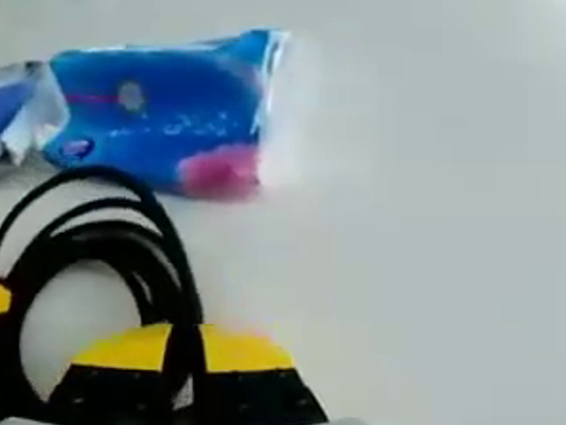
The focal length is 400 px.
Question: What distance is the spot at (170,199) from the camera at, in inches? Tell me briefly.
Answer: Roughly 6.8 inches.

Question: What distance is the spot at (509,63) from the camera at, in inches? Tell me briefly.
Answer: Roughly 6.9 inches.

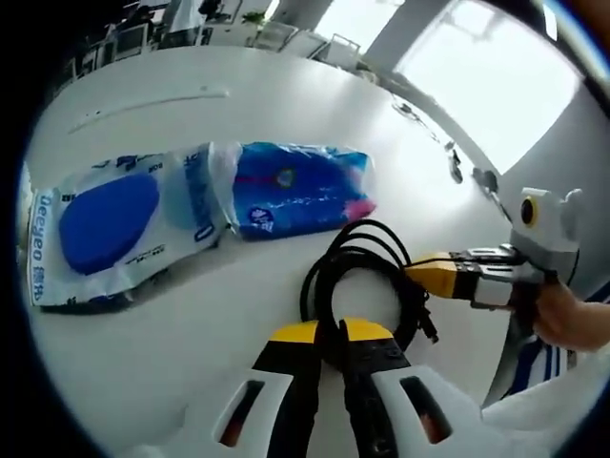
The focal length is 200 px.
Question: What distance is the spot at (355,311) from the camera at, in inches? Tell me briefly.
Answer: Roughly 5.7 inches.

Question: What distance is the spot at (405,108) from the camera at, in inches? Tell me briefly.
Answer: Roughly 31.0 inches.

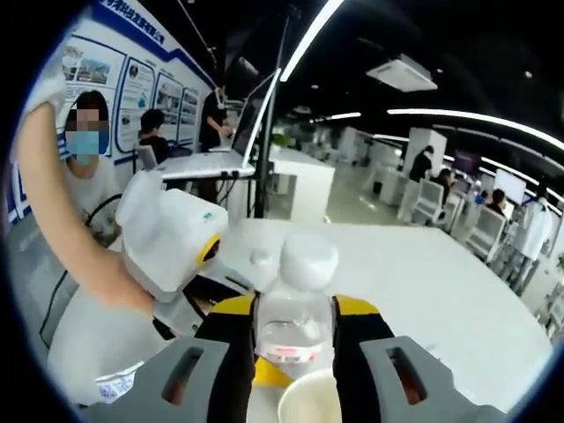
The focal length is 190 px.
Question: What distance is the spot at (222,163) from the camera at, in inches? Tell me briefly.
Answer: Roughly 16.9 inches.

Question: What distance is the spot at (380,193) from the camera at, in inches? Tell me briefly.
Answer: Roughly 156.8 inches.

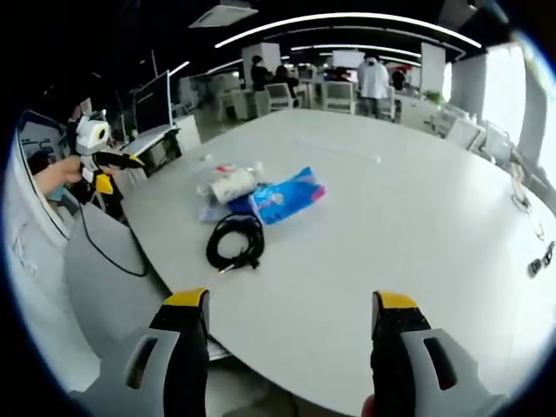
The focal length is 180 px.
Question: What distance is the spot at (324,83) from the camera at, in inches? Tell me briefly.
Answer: Roughly 87.1 inches.

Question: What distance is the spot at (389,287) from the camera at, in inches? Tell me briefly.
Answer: Roughly 8.9 inches.

